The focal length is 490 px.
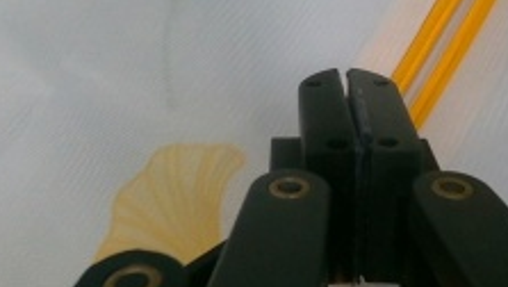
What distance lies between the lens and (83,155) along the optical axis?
4.59 inches

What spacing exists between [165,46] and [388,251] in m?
0.075

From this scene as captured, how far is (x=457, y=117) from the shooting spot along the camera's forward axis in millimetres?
109

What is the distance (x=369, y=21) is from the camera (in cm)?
11.8

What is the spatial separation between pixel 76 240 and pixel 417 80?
84 millimetres

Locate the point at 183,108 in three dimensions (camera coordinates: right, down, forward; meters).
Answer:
(-0.016, -0.008, 0.117)

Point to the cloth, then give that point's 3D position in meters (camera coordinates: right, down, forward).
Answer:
(169,23), at (-0.020, -0.030, 0.123)

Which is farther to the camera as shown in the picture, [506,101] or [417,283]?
[506,101]

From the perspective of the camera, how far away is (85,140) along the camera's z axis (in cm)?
11.8

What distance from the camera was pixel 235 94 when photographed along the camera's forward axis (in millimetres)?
117

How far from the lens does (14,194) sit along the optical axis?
116mm

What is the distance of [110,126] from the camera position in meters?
0.118

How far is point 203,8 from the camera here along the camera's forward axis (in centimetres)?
12.4

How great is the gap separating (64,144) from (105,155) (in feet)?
0.034

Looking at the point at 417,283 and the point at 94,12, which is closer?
the point at 417,283

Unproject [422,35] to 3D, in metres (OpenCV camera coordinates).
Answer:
(0.041, -0.026, 0.115)

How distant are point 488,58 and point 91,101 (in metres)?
0.094
